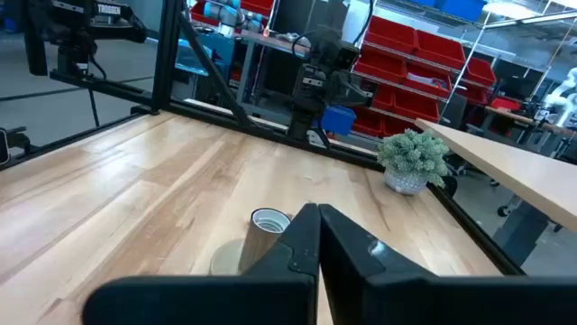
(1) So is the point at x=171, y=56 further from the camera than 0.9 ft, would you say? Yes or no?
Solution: yes
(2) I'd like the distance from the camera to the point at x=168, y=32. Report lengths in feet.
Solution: Roughly 2.0 ft.
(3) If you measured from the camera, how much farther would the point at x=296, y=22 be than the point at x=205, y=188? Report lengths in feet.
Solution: By about 7.3 ft.
